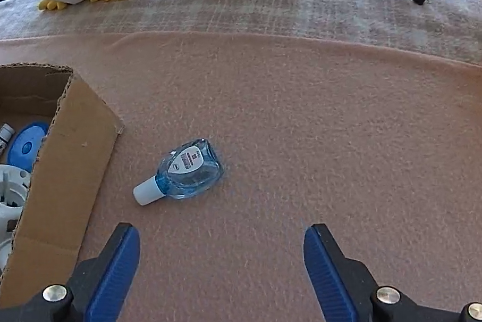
- Sweeping the blue disc away from the bottle near (191, 169) means moving it which way in the image, right or left?
- Left
- Suppose the picture is mirrored left-to-right. Is the bottle near (191, 169) then to the left or right of the blue disc?
- Left
- If x were measured rightward from the left edge, which of the cardboard box near (16, 95) and the image centre would have the higher x, the centre or the object?
- The centre
